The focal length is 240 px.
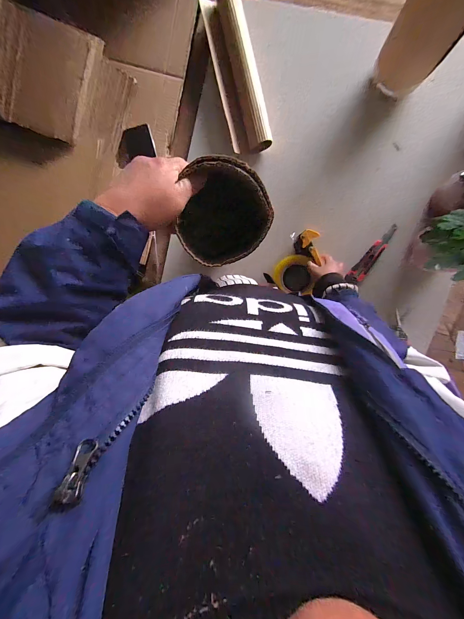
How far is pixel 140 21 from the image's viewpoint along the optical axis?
2.011 feet

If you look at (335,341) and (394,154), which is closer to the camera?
(335,341)

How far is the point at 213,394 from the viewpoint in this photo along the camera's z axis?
0.560ft

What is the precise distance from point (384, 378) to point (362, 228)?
684 millimetres

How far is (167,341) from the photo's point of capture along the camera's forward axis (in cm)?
20.6

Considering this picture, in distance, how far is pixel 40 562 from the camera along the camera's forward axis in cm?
10.0

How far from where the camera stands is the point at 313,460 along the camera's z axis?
0.138 m

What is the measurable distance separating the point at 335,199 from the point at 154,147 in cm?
54.7

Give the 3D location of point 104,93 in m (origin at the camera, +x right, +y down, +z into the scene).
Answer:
(-0.313, -0.528, 0.584)

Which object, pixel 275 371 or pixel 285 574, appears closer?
pixel 285 574

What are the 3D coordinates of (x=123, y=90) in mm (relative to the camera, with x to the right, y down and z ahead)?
(-280, -562, 614)

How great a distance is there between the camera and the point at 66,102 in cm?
54.8

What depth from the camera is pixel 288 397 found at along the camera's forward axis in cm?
17.4

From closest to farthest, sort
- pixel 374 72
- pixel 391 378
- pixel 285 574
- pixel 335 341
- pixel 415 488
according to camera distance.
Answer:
pixel 285 574 → pixel 415 488 → pixel 391 378 → pixel 335 341 → pixel 374 72

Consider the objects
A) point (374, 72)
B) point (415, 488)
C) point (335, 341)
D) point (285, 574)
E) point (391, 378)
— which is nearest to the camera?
point (285, 574)

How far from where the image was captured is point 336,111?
637 mm

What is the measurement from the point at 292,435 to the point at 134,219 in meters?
0.238

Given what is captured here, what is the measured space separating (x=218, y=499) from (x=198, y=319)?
135 millimetres

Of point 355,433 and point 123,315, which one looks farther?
point 123,315

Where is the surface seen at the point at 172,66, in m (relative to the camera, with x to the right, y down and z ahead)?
(-0.161, -0.661, 0.647)

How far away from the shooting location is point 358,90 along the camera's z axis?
0.602 metres

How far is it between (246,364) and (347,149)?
2.481ft

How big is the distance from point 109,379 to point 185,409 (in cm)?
5.2
